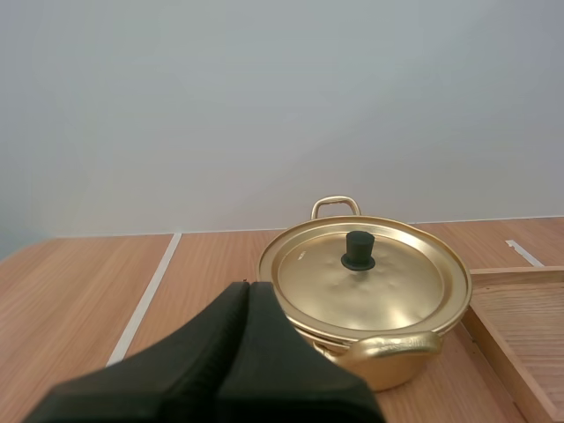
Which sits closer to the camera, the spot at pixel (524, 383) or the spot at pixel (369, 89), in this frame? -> The spot at pixel (524, 383)
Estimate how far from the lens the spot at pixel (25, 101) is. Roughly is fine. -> 40 cm
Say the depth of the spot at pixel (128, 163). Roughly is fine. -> 44 cm
